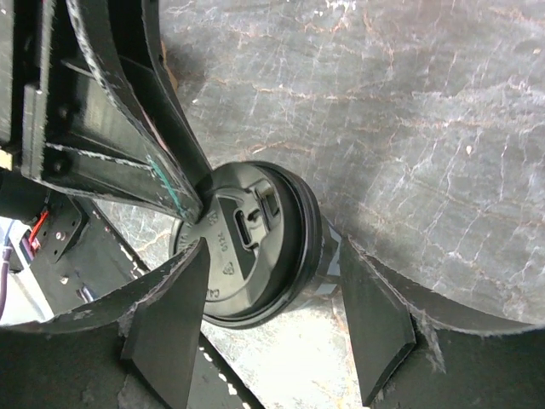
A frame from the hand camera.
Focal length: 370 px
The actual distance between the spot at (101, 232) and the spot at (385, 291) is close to 38.5 cm.
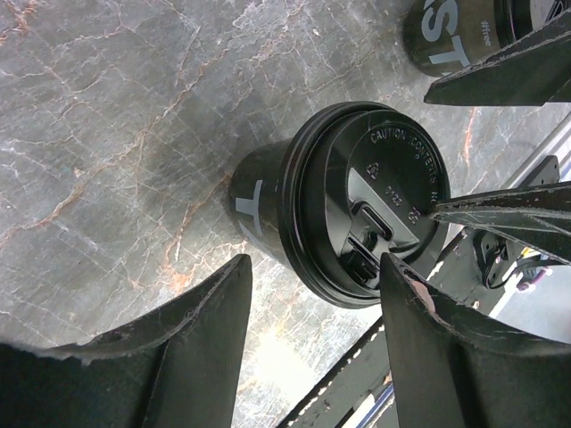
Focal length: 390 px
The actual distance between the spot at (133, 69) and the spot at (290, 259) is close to 13.0 cm.
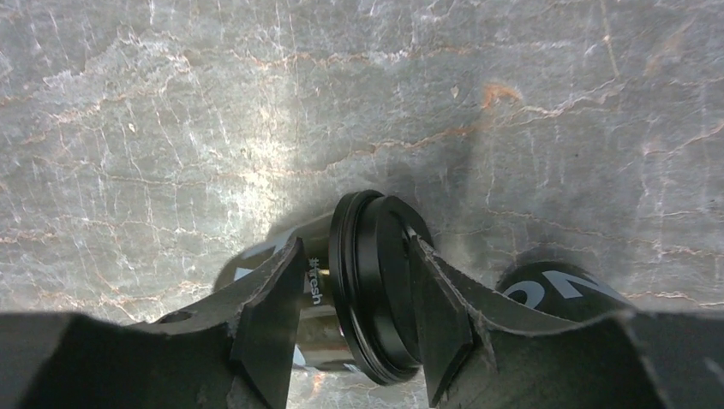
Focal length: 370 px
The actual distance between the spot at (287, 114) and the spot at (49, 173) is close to 17.0 cm.
